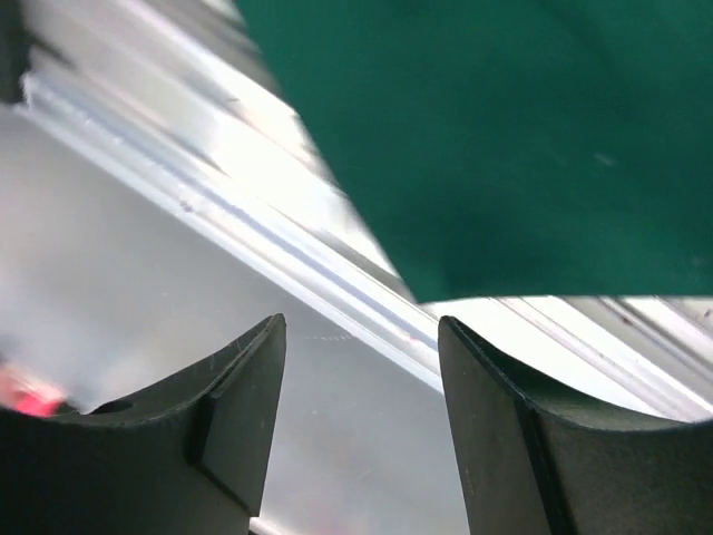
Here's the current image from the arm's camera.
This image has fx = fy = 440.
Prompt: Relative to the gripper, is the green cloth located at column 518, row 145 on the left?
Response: no

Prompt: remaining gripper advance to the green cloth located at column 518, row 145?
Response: 0.032 m

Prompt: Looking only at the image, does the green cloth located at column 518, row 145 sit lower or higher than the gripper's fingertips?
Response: higher

